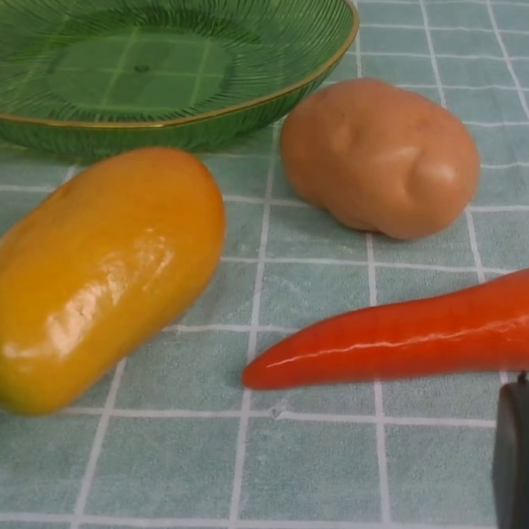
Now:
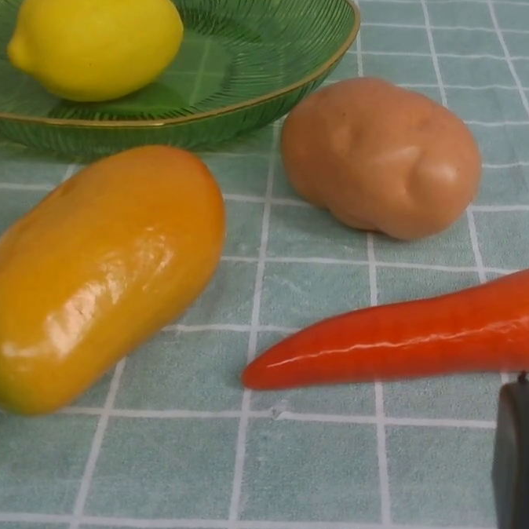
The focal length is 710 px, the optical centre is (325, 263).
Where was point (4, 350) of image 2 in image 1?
[5, 351]
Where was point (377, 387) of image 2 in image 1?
[377, 386]
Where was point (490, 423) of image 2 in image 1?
[490, 422]
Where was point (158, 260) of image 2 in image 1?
[158, 261]
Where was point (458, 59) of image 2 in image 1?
[457, 59]
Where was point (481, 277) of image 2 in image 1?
[480, 277]
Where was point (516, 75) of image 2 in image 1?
[515, 76]
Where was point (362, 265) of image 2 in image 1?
[361, 266]
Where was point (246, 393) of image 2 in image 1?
[246, 393]
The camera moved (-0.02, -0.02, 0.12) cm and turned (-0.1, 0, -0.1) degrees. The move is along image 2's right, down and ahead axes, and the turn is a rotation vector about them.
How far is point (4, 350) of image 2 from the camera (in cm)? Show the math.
In image 1: (5, 351)
Lens distortion: small
Corrected for the turn = (5, 351) rotated by (0.1, 0, 0.1) degrees = (5, 349)
Shift in x = 5 - 4 = 1 px, too small to triangulate
Depth ≈ 21.0 cm
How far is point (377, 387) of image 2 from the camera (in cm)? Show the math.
In image 1: (377, 386)
Lens distortion: small
Corrected for the turn = (377, 386) rotated by (0.1, 0, 0.1) degrees = (377, 385)
Shift in y = 385 - 387 = -2 px, too small to triangulate
Depth ≈ 26.4 cm
